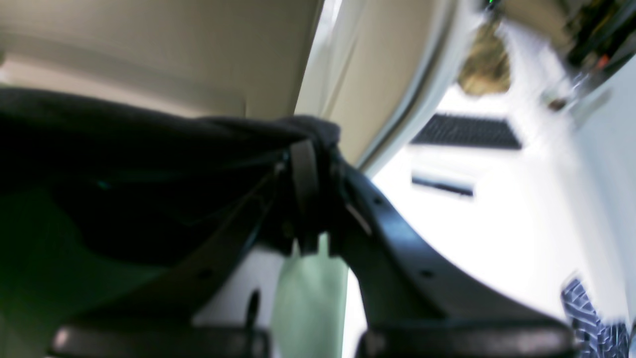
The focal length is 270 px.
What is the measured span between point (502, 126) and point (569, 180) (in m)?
0.279

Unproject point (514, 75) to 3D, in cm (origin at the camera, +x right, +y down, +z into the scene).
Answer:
(78.1, -41.5, 107.9)

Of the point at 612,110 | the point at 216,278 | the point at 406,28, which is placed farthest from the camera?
the point at 612,110

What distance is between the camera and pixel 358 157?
258 mm

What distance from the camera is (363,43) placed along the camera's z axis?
0.359 meters

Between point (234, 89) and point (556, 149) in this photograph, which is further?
point (556, 149)

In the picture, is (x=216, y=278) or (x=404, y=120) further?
(x=404, y=120)

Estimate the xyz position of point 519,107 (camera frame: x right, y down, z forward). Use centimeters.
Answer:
(74.1, -26.5, 99.9)

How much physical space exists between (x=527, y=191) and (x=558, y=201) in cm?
12.3

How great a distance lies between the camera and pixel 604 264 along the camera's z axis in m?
0.772

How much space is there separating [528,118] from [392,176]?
2.236 ft

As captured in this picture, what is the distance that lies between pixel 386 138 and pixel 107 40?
544 millimetres

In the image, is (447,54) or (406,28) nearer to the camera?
(447,54)

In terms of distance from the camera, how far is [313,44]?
46.1cm

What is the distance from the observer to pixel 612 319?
690 mm

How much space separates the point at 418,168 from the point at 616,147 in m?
0.679

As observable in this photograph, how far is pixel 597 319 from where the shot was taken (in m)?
0.676

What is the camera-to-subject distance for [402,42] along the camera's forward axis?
220mm

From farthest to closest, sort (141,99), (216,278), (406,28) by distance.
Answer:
(141,99)
(406,28)
(216,278)

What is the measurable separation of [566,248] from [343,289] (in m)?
0.687

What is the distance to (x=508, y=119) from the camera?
943mm

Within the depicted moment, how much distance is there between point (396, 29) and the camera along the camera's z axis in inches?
9.42

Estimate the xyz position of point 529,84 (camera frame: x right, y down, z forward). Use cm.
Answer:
(84.9, -38.2, 108.5)
